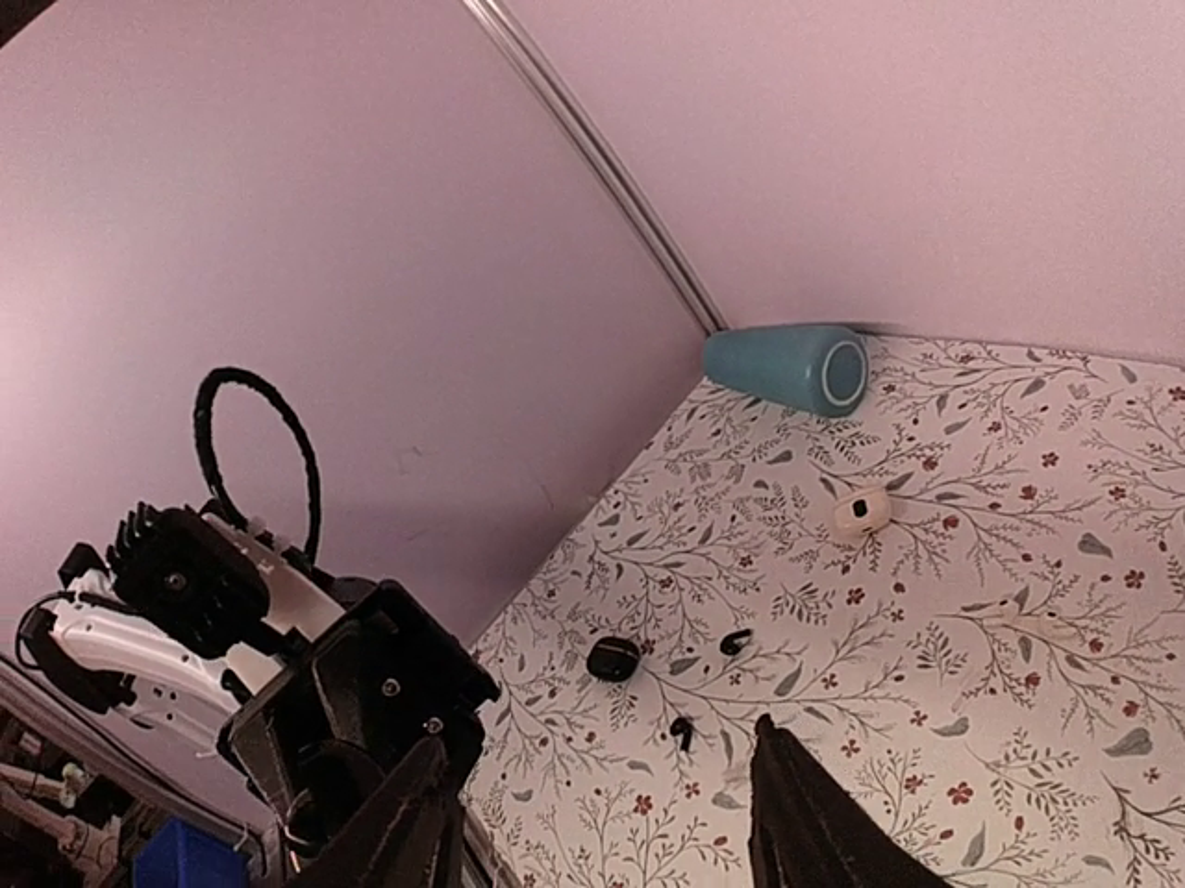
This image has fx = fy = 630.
In reality, the teal speaker is 0.085 m wide.
